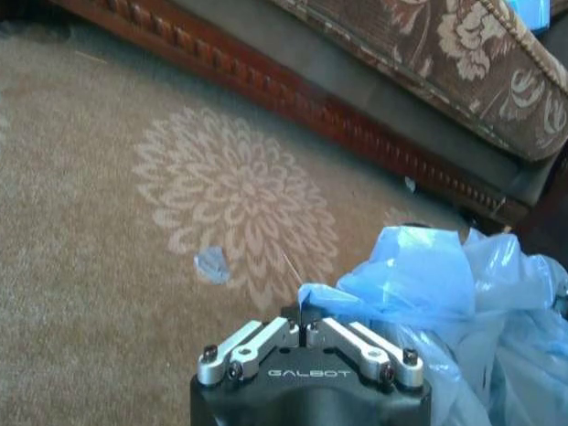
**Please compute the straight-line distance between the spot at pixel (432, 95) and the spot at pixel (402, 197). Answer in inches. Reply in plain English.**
Roughly 15.0 inches in a straight line.

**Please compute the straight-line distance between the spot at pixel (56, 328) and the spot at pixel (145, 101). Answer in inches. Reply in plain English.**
Roughly 16.5 inches in a straight line.

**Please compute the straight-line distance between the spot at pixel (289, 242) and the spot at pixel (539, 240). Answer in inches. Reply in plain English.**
Roughly 18.7 inches in a straight line.

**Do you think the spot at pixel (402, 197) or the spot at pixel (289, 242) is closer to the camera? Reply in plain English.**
The nearer one is the spot at pixel (289, 242).

